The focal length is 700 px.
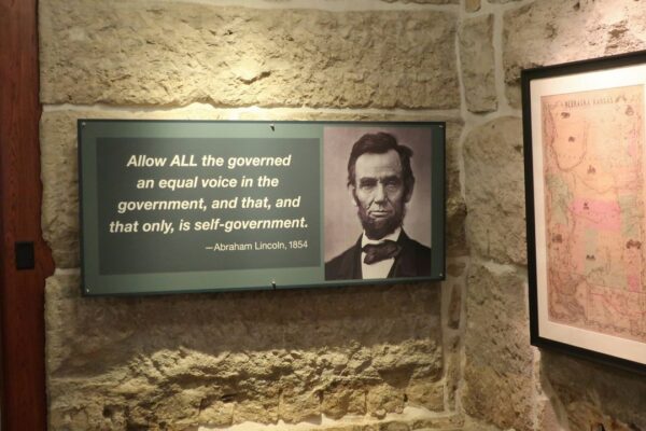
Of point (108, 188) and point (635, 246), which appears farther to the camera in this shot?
point (108, 188)

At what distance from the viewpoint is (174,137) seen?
1618 millimetres

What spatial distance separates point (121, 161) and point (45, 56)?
29 cm

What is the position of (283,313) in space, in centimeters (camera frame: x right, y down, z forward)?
(-10, 24, 175)

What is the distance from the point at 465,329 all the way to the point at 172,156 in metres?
0.87

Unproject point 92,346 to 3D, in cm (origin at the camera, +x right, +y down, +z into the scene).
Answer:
(-54, 30, 164)

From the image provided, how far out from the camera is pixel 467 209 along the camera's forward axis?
1.82m

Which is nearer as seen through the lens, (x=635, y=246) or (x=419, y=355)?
(x=635, y=246)

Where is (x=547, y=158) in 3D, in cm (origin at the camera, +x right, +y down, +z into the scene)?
(48, -12, 149)

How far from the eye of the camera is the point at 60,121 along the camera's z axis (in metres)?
1.61

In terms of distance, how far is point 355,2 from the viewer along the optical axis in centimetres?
176

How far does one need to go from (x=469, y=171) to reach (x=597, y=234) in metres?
0.47

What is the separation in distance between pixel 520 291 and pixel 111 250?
94cm

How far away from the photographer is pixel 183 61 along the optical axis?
1.65 metres

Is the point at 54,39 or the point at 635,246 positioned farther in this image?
the point at 54,39

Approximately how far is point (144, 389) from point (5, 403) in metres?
0.31

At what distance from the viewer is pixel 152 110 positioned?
5.43 ft

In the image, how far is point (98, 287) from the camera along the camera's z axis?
5.22ft

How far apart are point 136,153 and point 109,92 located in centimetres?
16

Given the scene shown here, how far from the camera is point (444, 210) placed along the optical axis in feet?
5.86

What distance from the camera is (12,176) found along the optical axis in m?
1.60
